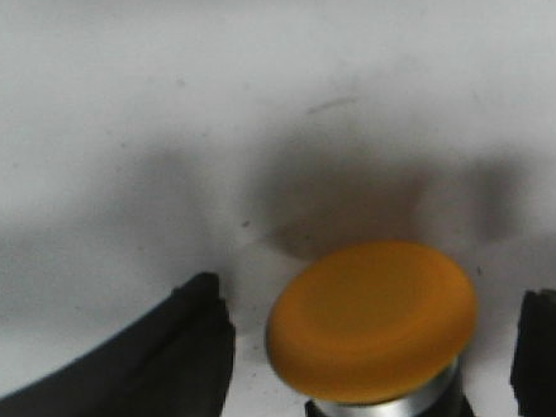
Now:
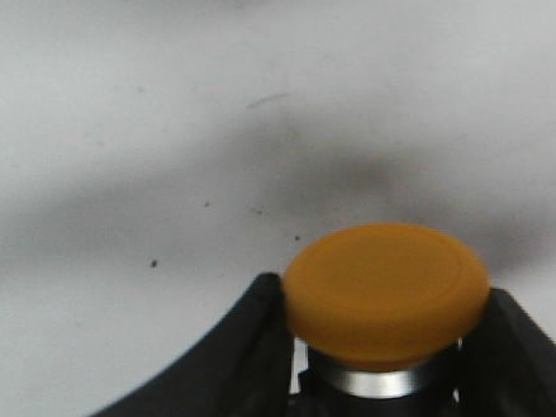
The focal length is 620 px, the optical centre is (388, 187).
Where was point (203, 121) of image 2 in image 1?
[253, 125]
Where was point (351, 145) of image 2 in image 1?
[422, 163]
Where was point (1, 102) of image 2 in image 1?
[12, 87]
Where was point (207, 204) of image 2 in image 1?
[248, 222]
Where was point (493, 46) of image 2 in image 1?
out of view
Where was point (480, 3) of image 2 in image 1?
out of view
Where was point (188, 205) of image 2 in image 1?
[226, 223]
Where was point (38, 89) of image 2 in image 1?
[58, 75]
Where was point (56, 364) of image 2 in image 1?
hidden
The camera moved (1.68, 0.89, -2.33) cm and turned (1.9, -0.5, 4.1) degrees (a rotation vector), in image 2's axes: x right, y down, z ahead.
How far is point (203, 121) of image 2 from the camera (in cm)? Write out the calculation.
Same point in image 1: (253, 125)
Lens distortion: small
With the camera's turn undone = (253, 125) rotated by (-1.9, 0.5, -4.1) degrees = (256, 155)
Shift in x = 256 - 203 = 53 px
Pixels from centre = 256 - 388 = -132 px
Depth = (focal length * move right - pixels from centre * move ahead) / shift = (620 * 1.68 - (-132) * (-2.33)) / 53 = (1041.6 - 307.56) / 53 = 734.04 / 53 = 13.8 cm
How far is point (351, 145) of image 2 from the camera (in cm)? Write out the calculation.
Same point in image 1: (422, 163)
Lens distortion: small
With the camera's turn undone = (422, 163) rotated by (-1.9, 0.5, -4.1) degrees = (426, 181)
Shift in x = 426 - 351 = 75 px
Pixels from centre = 426 - 388 = 38 px
Depth = (focal length * move right - pixels from centre * move ahead) / shift = (620 * 1.68 - 38 * (-2.33)) / 75 = (1041.6 - (-88.54)) / 75 = 1130.14 / 75 = 15.1 cm
